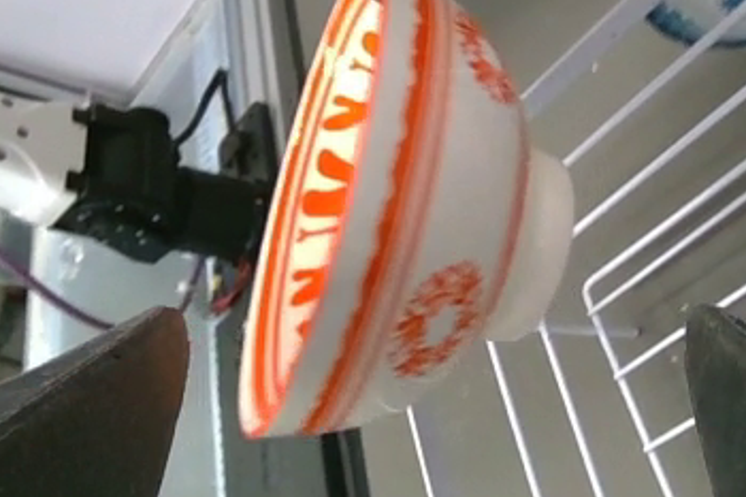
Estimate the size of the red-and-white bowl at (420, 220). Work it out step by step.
True size ≈ 8.5 cm
Edge pixels: (373, 417), (472, 18)
Size in the image = √((472 - 373)² + (417 - 18)²) = 411 px
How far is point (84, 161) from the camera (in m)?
0.515
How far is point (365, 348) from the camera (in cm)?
15.4
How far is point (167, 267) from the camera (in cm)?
75.2
